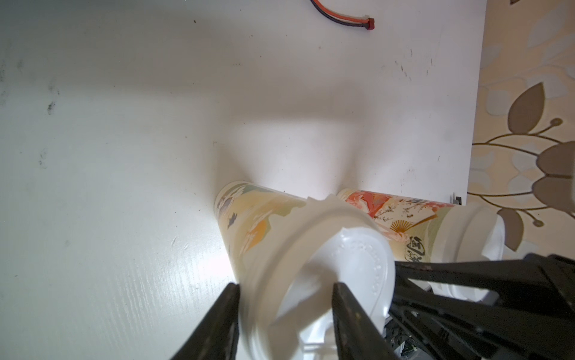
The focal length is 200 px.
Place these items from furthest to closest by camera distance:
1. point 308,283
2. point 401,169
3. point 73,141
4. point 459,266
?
point 401,169 → point 73,141 → point 459,266 → point 308,283

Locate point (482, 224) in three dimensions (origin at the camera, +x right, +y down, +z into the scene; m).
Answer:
(0.174, 0.037, 0.178)

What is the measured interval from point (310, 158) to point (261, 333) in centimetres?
22.6

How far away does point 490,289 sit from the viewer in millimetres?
138

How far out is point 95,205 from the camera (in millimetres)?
183

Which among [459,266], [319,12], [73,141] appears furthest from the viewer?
[319,12]

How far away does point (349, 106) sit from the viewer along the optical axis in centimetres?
31.2

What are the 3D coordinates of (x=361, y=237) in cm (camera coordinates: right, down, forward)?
(3.8, 2.8, 10.4)

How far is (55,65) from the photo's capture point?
16.0cm

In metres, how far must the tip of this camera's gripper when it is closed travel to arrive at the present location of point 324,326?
0.027

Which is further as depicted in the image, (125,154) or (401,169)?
(401,169)

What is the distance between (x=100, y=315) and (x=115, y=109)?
18.6cm

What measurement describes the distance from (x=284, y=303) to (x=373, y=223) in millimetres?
62

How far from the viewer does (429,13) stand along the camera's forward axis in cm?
37.9

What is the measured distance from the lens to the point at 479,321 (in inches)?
4.57

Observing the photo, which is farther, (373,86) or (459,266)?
(373,86)

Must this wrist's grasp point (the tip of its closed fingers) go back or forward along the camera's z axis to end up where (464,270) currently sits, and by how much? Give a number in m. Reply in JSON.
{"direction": "forward", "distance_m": 0.047}

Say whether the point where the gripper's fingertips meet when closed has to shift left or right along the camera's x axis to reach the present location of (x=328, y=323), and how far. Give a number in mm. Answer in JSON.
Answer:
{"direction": "right", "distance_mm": 21}

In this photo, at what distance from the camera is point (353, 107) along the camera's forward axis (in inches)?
12.43

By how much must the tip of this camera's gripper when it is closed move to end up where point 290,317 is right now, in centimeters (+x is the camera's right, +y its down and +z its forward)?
(0.1, 0.8, -0.5)

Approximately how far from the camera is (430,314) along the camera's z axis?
0.435 feet

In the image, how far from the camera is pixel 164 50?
0.192 meters

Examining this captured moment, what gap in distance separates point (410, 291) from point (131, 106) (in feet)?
0.892

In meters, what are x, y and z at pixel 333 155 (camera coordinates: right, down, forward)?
(0.071, -0.034, 0.308)

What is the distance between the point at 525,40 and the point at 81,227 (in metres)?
0.887

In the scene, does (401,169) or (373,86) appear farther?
(401,169)

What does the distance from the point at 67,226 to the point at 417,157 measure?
20.98 inches
